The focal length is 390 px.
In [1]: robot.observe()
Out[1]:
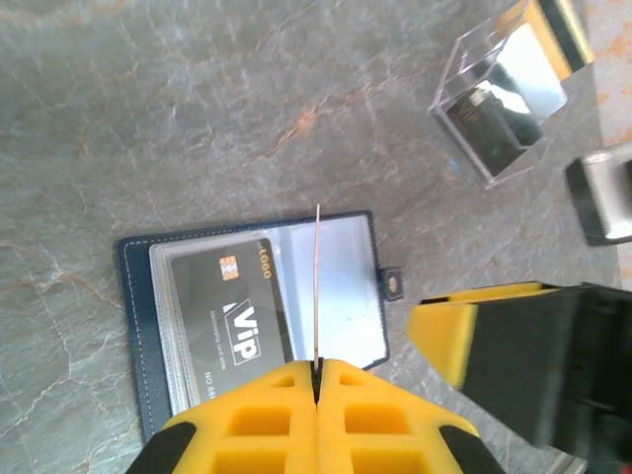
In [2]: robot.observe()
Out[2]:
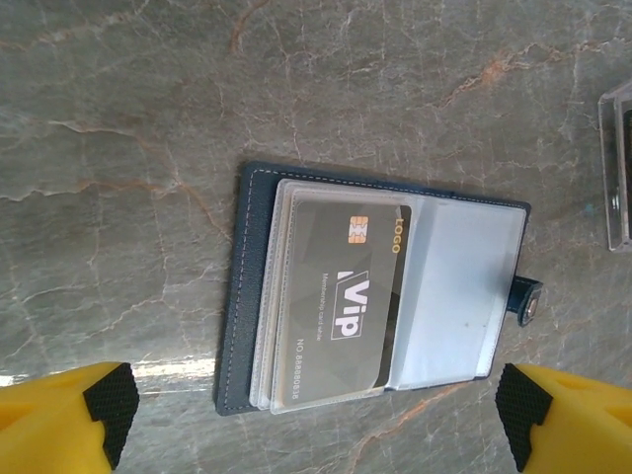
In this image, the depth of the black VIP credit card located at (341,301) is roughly 6.4 inches.
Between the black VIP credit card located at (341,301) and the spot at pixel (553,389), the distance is 3.7 inches.
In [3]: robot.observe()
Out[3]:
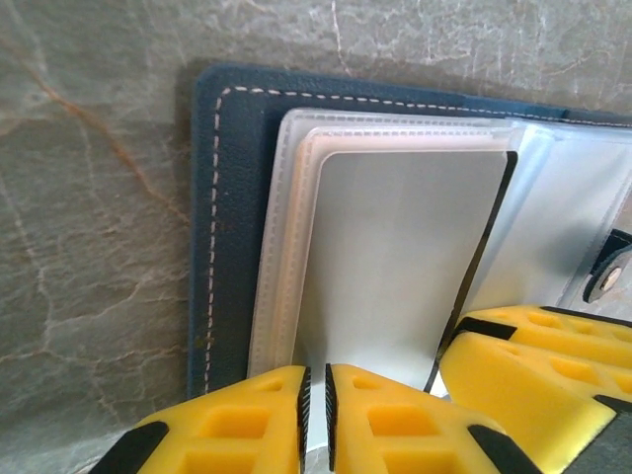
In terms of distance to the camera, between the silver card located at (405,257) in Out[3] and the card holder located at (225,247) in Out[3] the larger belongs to the silver card.
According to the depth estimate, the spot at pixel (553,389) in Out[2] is 3.0 inches from the camera.
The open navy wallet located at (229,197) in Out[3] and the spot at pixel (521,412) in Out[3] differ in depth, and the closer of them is the open navy wallet located at (229,197) in Out[3].
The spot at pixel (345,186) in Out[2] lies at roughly 6.1 inches from the camera.
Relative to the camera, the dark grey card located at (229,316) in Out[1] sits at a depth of 7.5 inches.
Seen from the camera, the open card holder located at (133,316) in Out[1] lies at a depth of 6.7 inches.
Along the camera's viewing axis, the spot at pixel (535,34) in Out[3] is 3.8 inches out.
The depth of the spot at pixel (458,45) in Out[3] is 3.3 inches.
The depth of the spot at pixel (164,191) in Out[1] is 7.3 inches.
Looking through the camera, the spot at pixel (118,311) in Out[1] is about 6.7 inches away.
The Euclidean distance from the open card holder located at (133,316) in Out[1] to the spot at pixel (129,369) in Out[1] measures 1.0 inches.
